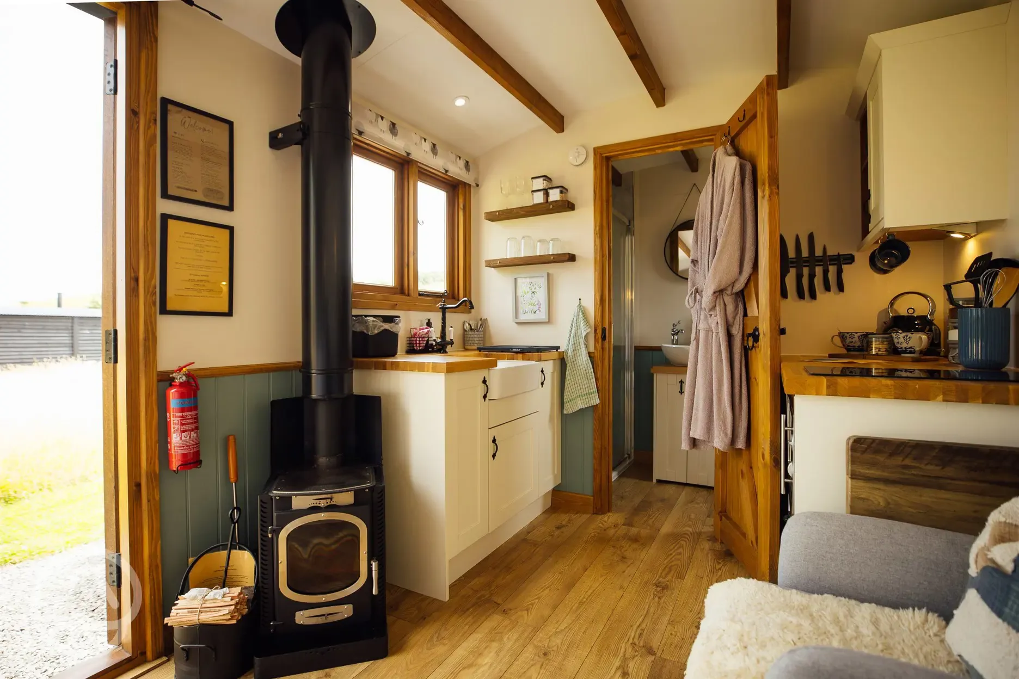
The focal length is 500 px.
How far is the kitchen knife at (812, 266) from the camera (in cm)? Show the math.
Edge pixels: (810, 231), (812, 300)
Actual size parallel to the image plane ≈ 34.8 cm
Size in the image = sqrt((812 - 810)^2 + (300 - 231)^2) = 69 px
Depth = focal length * actual size / size in the image = 500 * 34.8 / 69 = 252.2 cm
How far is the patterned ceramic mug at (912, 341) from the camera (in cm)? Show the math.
Edge pixels: (891, 337), (930, 340)
Actual size parallel to the image plane ≈ 16.5 cm
Size in the image = sqrt((930 - 891)^2 + (340 - 337)^2) = 39 px
Depth = focal length * actual size / size in the image = 500 * 16.5 / 39 = 211.5 cm
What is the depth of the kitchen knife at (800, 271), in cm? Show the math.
Edge pixels: (797, 234), (800, 299)
Actual size parallel to the image plane ≈ 33.6 cm
Size in the image = sqrt((800 - 797)^2 + (299 - 234)^2) = 65 px
Depth = focal length * actual size / size in the image = 500 * 33.6 / 65 = 258.5 cm
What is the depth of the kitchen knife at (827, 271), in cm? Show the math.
Edge pixels: (823, 245), (827, 292)
Actual size parallel to the image plane ≈ 23.6 cm
Size in the image = sqrt((827 - 823)^2 + (292 - 245)^2) = 47 px
Depth = focal length * actual size / size in the image = 500 * 23.6 / 47 = 251.1 cm
